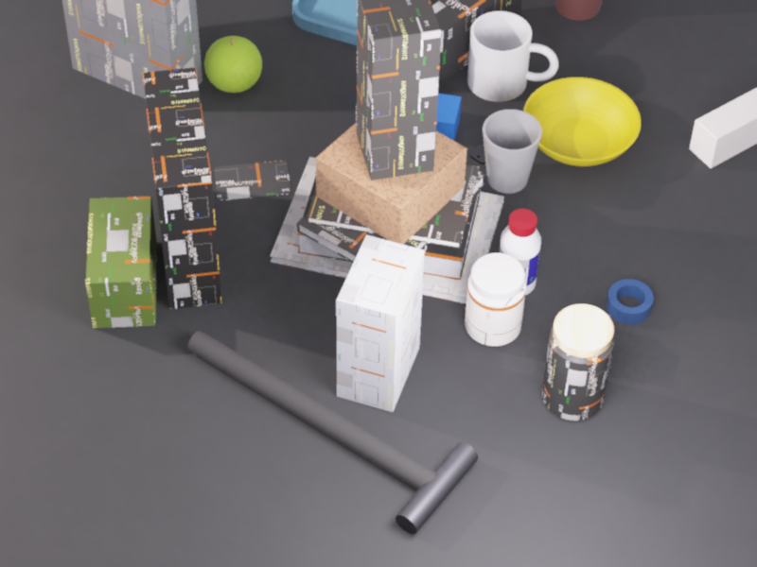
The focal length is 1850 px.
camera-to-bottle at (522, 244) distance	2.01 meters
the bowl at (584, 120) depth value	2.24 meters
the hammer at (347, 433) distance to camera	1.92 meters
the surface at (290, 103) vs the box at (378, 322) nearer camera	The box at (378, 322)
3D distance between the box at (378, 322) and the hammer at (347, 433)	0.14 meters
